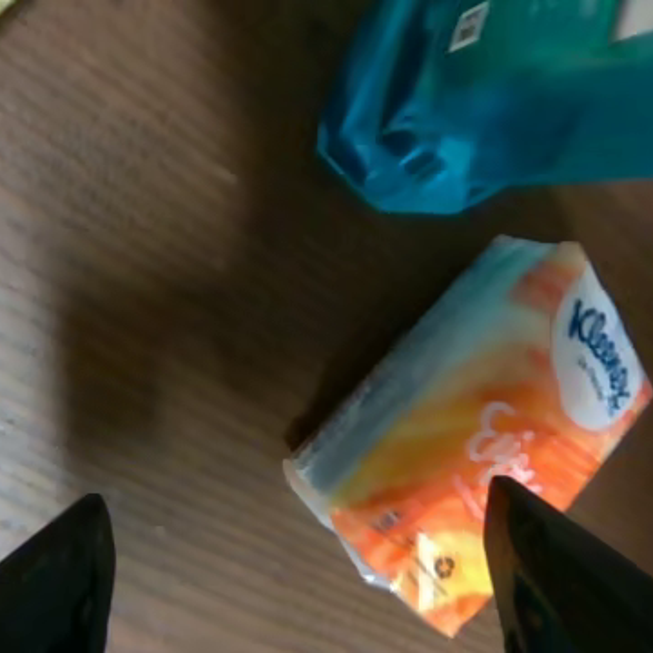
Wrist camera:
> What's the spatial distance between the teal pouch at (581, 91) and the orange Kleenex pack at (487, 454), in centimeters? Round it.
It's about 7 cm.
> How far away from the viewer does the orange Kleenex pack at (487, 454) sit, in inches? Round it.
5 in, roughly.
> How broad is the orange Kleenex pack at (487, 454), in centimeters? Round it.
Roughly 5 cm.
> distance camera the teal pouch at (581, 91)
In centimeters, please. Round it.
Roughly 7 cm from the viewpoint.
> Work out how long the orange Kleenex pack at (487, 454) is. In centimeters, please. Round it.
I'd say 8 cm.
